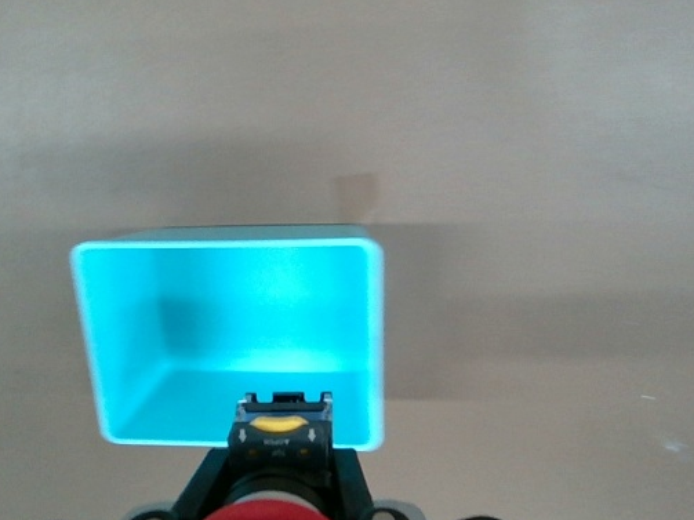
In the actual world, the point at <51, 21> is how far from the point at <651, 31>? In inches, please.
The vector from the point at <51, 21> to the point at <651, 31> has a length of 12.5 in.
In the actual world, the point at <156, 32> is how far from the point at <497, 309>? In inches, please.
The vector from the point at <156, 32> to the point at <497, 309> has a length of 9.8 in.
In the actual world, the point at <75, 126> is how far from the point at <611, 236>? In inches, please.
The vector from the point at <75, 126> to the point at <611, 236> has a length of 12.3 in.
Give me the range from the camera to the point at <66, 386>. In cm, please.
Relative to the camera, the point at <66, 386> sits at a depth of 34.8 cm.
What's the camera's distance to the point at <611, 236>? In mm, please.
The camera is separated from the point at <611, 236> by 308 mm.
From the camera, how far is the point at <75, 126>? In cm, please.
Relative to the camera, the point at <75, 126> sits at a depth of 30.4 cm.
